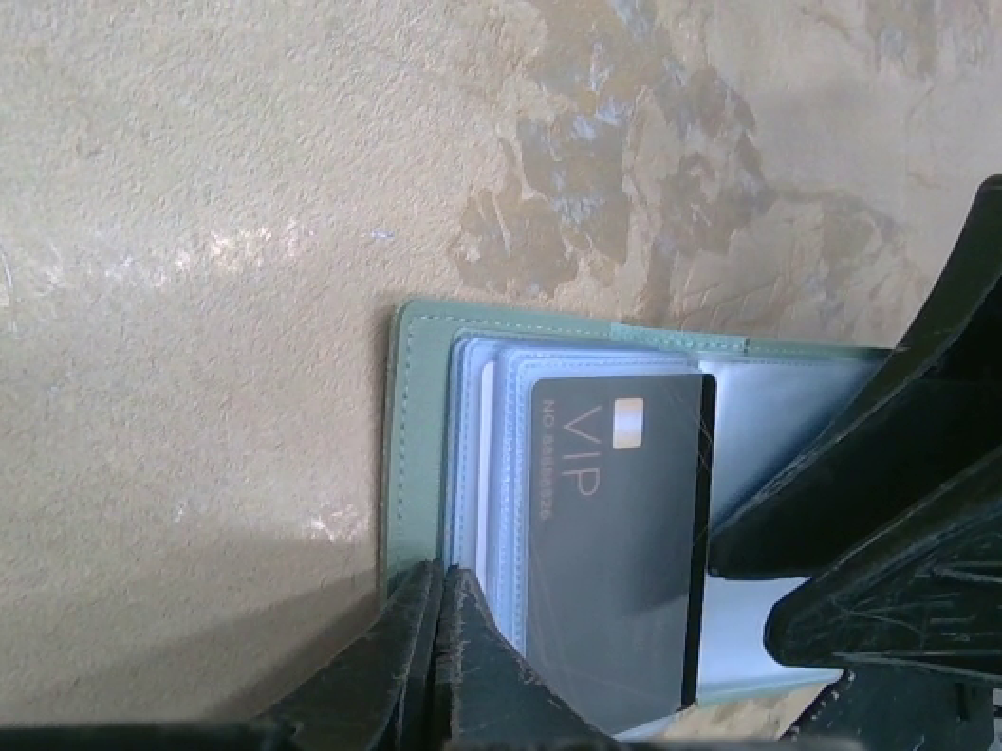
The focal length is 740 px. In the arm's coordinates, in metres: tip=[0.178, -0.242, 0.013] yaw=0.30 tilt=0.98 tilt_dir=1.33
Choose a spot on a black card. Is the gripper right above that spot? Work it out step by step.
Black card: pixel (613, 541)
Spot straight below the gripper: (425, 578)
Error right in the image ≈ 0.042 m
Error up in the image ≈ 0.006 m
Image right, in the arm's axes = (cos(yaw), sin(yaw)) = (cos(0.30), sin(0.30)) = (0.955, 0.296)
Image up, in the arm's axes = (-sin(yaw), cos(yaw)) = (-0.296, 0.955)
Move = error right × image right + error up × image up = 0.042 × (0.955, 0.296) + 0.006 × (-0.296, 0.955) = (0.038, 0.018) m
Target = tip + move = (0.178, -0.242) + (0.038, 0.018) = (0.216, -0.224) m
Length of the move = √(0.038² + 0.018²) = 0.042 m
Lined up (within 0.02 m)? 0.042 ≥ 0.02, so no
